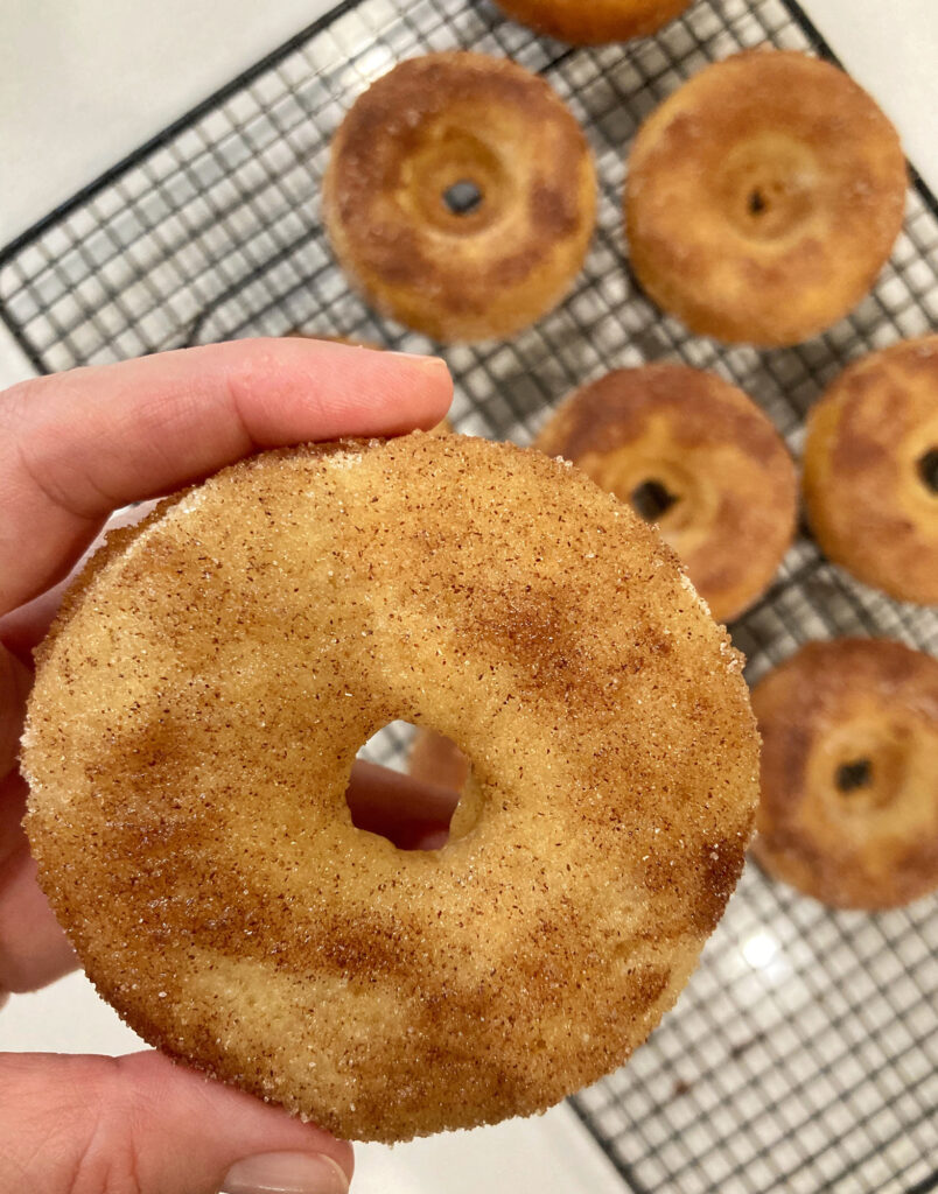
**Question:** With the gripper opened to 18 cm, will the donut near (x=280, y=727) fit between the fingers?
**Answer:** Yes

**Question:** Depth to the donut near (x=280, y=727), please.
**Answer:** 15.6 cm

